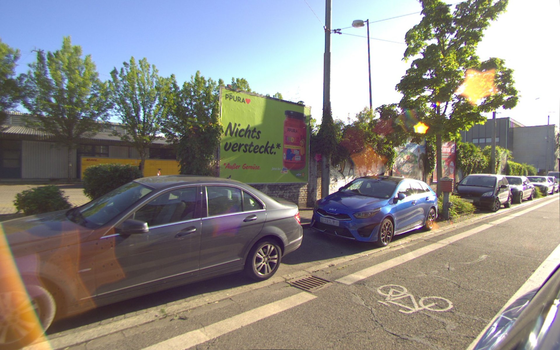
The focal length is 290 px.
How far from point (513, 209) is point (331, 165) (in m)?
8.70

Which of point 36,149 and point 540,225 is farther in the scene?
point 36,149

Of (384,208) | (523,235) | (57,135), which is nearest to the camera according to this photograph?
(384,208)

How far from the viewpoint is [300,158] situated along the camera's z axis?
10.0m

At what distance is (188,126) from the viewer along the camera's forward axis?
7412mm

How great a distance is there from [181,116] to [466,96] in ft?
65.8

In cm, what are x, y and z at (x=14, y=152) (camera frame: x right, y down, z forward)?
(-2045, -141, 2262)

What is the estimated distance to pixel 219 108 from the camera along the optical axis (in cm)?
795

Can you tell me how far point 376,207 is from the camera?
605 centimetres

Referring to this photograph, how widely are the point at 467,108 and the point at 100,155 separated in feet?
91.5

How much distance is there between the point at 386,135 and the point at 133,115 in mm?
19810

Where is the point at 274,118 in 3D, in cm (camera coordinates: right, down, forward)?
(-4, -164, 925)

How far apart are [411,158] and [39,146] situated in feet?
90.3

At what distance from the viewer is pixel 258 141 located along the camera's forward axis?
890 centimetres

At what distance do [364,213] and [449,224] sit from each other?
14.3 feet

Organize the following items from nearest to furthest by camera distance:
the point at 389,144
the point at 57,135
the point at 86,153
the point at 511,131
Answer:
the point at 389,144, the point at 57,135, the point at 86,153, the point at 511,131

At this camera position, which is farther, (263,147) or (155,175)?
(263,147)

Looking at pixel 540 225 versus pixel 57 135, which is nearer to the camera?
pixel 540 225

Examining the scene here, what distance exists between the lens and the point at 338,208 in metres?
6.29

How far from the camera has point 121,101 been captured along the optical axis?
21299mm

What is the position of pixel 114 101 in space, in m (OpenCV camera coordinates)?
(-13.72, -5.71, 24.55)

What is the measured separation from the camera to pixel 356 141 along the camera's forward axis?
38.9 feet

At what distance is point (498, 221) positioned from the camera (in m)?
9.29
